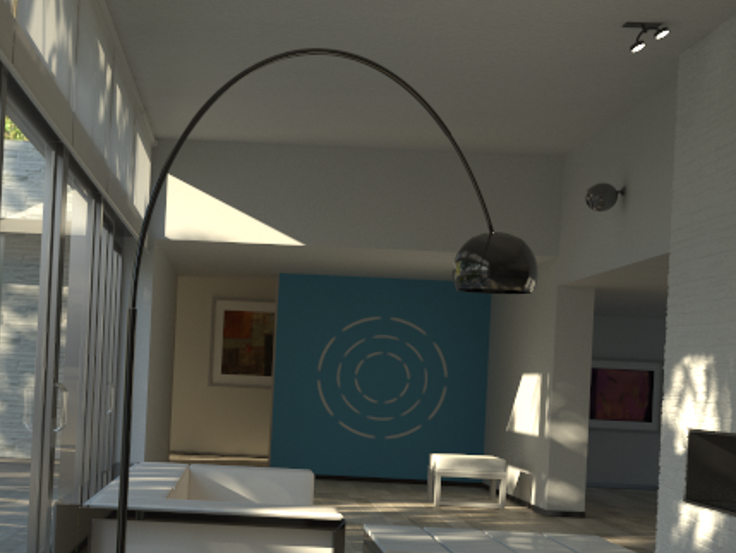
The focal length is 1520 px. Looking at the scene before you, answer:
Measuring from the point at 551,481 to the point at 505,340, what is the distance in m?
2.74

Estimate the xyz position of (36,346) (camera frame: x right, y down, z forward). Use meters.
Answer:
(-1.48, 0.31, 6.71)

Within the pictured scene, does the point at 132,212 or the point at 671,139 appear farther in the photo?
the point at 132,212

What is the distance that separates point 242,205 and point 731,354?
5.91 m

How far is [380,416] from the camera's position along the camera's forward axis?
16.4m

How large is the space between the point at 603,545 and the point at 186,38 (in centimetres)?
387

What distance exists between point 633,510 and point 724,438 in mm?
5783

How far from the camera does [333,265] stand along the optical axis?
49.4 ft

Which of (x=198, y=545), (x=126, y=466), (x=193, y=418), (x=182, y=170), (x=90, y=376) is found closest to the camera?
(x=126, y=466)

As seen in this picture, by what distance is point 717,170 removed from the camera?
27.4 feet

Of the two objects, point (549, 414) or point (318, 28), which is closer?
point (318, 28)

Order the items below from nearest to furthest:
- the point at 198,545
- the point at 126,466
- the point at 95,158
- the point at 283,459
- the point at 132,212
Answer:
1. the point at 126,466
2. the point at 198,545
3. the point at 95,158
4. the point at 132,212
5. the point at 283,459

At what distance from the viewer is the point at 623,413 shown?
697 inches

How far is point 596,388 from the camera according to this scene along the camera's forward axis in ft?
58.1

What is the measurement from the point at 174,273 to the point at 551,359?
5083mm

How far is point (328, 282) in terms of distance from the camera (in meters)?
16.4

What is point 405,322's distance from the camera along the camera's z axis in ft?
54.1

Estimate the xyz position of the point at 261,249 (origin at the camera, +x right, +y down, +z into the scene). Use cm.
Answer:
(-95, -24, 1361)

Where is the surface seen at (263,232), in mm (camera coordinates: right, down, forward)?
(-893, -372, 12987)

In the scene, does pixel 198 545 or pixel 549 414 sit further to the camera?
pixel 549 414

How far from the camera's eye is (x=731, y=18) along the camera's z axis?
328 inches

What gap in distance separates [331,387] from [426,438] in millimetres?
1152

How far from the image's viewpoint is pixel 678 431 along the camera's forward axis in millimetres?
8756
